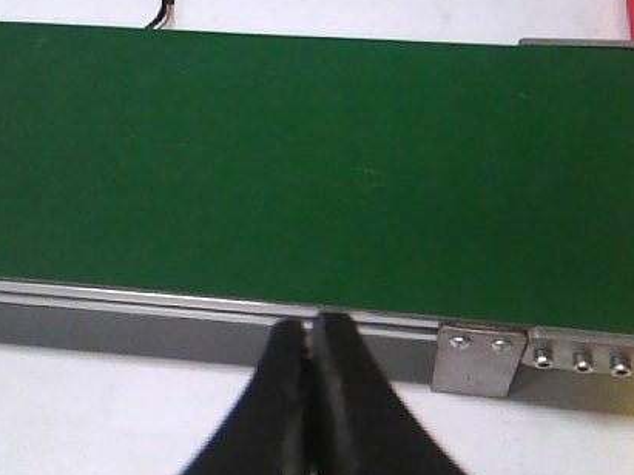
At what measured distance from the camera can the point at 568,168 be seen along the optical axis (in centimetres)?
33.0

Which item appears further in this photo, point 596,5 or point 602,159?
point 596,5

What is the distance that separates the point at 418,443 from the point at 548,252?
0.245m

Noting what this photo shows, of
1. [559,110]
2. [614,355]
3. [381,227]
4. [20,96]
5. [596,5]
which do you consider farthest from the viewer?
[596,5]

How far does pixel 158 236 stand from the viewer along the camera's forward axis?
1.068 feet

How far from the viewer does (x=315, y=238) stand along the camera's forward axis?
0.321m

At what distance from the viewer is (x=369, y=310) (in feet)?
0.996

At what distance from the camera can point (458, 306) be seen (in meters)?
0.302

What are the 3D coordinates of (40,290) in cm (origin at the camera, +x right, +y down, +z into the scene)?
(-11.6, 2.2, 32.2)

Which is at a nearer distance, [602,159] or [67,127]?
[602,159]

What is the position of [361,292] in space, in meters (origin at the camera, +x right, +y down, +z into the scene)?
(0.018, 0.022, 0.307)

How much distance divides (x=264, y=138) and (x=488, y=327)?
5.16 inches

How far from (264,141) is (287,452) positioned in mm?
276

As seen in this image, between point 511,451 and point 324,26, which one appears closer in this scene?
point 511,451

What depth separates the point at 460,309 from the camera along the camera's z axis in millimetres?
301

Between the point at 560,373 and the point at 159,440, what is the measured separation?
0.604 ft

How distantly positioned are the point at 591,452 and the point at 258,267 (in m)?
0.164

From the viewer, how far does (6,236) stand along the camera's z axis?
0.330 meters

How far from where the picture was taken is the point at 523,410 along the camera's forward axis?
349 millimetres

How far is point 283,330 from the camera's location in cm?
10.8

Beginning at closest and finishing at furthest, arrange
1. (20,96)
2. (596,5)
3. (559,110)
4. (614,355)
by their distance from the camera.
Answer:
(614,355)
(559,110)
(20,96)
(596,5)

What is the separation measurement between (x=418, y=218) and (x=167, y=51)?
0.517ft

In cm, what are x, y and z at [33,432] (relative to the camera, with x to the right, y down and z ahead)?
(-13.0, 8.9, 35.9)
